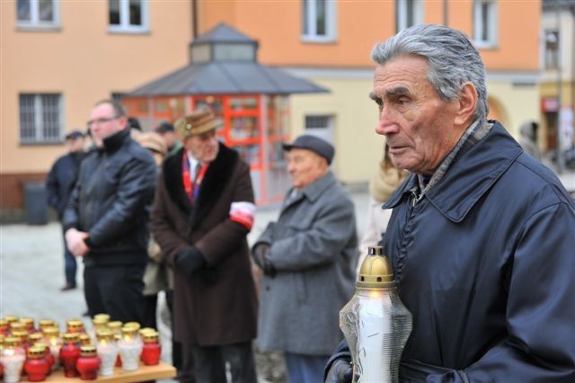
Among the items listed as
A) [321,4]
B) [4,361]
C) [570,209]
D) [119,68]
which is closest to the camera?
[570,209]

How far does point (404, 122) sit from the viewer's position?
3.34 meters

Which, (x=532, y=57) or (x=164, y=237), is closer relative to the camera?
(x=164, y=237)

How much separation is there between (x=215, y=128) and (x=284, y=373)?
7.63ft

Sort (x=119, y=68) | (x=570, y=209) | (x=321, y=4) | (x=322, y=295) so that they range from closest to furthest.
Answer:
(x=570, y=209)
(x=322, y=295)
(x=119, y=68)
(x=321, y=4)

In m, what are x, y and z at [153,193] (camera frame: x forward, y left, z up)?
(9.83, 0.93, -0.02)

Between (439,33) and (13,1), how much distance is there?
26.1 metres

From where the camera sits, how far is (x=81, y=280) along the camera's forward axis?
59.4ft

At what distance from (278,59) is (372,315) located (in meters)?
34.2

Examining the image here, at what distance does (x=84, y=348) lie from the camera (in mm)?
6855

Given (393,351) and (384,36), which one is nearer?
(393,351)

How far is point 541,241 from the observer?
3012mm

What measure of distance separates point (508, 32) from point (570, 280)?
41326 mm

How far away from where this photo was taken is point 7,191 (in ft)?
101

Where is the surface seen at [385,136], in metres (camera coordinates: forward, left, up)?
(3.39, -0.23, 0.13)

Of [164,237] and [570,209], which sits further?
[164,237]

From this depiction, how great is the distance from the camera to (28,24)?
32.3 metres

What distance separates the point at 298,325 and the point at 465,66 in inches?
198

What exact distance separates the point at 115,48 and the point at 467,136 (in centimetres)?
3103

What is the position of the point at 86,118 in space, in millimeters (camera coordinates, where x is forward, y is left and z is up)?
(33605, 4741, 1729)

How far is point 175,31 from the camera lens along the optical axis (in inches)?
1377

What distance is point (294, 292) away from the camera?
8.22 metres

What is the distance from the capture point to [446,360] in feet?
10.8
